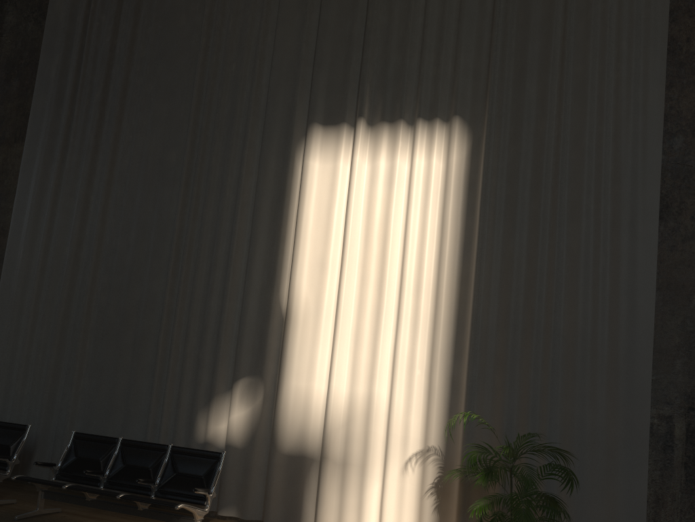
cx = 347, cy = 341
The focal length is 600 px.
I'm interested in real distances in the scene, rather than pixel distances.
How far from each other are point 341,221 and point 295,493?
9.57 ft

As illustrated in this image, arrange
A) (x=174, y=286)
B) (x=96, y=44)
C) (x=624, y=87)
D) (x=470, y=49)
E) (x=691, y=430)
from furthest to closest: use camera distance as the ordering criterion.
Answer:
(x=96, y=44) > (x=174, y=286) > (x=470, y=49) > (x=624, y=87) > (x=691, y=430)

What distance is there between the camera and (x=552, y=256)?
5.64m

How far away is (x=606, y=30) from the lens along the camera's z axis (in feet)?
19.0

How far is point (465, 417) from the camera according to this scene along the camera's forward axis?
16.5 feet

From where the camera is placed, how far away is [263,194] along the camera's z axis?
6.72m

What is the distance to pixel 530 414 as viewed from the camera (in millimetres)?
5535

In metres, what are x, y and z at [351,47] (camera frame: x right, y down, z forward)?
(0.04, -3.26, 6.63)

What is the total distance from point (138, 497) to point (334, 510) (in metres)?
1.94

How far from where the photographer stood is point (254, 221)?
6.70 metres

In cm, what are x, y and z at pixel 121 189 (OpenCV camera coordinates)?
(-281, -188, 741)

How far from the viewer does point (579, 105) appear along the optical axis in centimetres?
580

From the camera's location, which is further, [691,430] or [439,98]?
[439,98]

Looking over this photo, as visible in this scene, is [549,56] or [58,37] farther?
[58,37]

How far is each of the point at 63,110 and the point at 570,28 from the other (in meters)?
6.35

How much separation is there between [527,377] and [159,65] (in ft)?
19.1

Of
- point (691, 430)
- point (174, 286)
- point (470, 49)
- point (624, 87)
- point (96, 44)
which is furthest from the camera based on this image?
point (96, 44)

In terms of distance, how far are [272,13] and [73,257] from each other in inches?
151

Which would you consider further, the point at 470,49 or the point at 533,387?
the point at 470,49

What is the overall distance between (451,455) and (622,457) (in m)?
1.51

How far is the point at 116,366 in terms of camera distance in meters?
7.06

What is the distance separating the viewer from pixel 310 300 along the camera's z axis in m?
6.43

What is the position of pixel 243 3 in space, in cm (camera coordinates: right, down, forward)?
(-125, -408, 720)
